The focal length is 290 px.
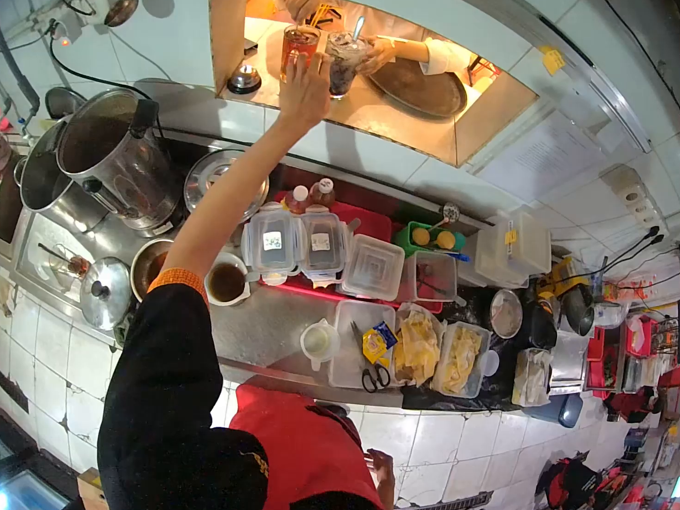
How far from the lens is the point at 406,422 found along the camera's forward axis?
157.0cm

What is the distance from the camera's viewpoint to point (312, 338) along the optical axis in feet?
2.419

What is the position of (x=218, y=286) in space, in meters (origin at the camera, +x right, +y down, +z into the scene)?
(-0.287, 0.075, 0.625)

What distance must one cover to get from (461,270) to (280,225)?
0.556 meters

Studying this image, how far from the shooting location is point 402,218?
822 millimetres

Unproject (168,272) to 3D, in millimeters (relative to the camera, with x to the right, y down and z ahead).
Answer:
(-200, 20, 288)

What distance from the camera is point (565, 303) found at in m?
0.811

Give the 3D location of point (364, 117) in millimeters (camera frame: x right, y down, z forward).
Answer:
(55, -320, 604)

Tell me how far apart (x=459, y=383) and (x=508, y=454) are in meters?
1.907

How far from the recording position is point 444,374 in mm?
782

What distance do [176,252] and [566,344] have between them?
1.522 meters

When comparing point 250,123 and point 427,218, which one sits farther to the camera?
point 427,218

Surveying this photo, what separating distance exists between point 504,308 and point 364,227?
63.3cm

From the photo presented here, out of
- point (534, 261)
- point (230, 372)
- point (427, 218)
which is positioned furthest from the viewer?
point (427, 218)

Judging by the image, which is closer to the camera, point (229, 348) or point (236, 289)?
point (236, 289)

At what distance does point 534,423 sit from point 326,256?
8.942 ft

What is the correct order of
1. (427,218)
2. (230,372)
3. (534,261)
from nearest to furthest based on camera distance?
(534,261), (230,372), (427,218)

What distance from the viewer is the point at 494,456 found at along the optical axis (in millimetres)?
1660

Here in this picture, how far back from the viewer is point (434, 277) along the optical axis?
0.833 meters

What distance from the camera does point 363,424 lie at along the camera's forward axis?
1508 mm

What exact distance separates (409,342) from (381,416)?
3.418 ft

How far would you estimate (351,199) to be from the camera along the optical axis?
806mm
